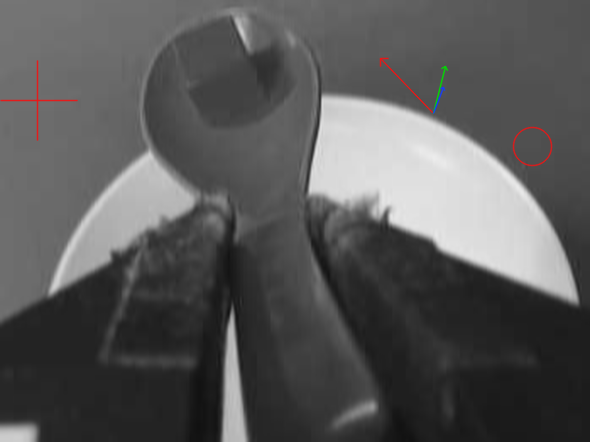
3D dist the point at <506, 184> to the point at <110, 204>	12 cm
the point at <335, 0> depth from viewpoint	45 cm
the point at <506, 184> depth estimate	33 cm
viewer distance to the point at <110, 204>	35 cm
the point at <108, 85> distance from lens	45 cm
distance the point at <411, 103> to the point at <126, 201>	13 cm
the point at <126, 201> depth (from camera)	35 cm
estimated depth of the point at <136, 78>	45 cm
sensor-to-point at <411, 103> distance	42 cm
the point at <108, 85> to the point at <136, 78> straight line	1 cm
